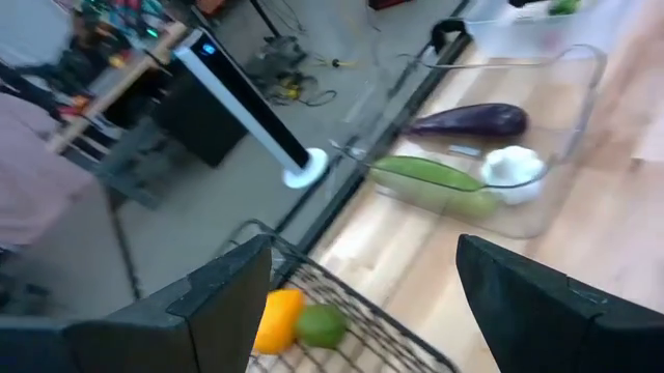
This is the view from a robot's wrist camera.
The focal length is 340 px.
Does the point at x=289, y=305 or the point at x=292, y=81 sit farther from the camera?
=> The point at x=292, y=81, by depth.
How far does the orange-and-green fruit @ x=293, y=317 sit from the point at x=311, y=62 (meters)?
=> roughly 2.79 metres
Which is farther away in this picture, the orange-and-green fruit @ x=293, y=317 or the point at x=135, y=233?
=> That's the point at x=135, y=233.
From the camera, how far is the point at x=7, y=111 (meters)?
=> Its depth is about 3.22 metres.
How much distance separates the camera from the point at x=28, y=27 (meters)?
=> The point at x=28, y=27 sits about 2.47 metres away.
